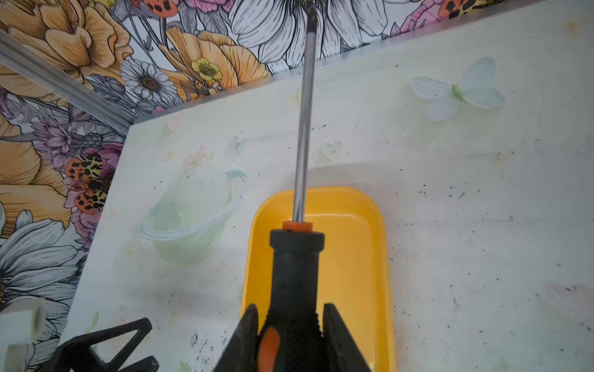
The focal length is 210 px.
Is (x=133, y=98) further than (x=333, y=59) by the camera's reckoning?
Yes

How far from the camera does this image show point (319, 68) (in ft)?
1.393

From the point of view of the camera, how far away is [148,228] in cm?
45.9

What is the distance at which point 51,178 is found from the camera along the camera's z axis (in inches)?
19.76

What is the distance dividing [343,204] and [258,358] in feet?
0.778

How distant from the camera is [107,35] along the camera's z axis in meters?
0.423

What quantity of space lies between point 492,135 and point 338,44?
0.978 ft

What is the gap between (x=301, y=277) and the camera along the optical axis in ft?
0.256

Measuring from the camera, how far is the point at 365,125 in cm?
34.5

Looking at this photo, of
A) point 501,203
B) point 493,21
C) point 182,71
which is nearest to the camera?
point 501,203

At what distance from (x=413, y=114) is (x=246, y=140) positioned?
0.306 metres

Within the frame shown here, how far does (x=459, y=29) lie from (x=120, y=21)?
0.609m

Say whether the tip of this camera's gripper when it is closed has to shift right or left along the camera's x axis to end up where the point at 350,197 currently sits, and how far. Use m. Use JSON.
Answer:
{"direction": "right", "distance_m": 0.073}

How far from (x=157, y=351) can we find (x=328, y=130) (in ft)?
1.521

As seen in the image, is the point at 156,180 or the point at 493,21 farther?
the point at 156,180

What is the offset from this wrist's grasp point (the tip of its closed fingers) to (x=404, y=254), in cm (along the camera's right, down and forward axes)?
(14.1, 2.5, 16.9)

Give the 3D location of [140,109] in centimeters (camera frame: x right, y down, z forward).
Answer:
(-45.0, -22.3, 61.6)

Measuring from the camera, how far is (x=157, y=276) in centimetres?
40.8

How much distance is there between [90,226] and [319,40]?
0.719 m

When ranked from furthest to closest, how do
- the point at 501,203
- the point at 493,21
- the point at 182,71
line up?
the point at 182,71, the point at 493,21, the point at 501,203

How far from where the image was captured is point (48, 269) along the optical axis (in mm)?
496

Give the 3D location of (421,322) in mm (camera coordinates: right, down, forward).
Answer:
(147, 140, 237)

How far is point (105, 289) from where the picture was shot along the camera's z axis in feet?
1.482

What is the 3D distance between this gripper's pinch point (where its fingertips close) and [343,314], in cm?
21.6

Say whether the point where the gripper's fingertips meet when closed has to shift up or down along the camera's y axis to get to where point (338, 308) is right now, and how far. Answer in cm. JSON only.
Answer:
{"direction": "down", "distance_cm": 9.6}

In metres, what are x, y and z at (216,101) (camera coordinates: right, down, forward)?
(-0.187, -0.204, 0.513)
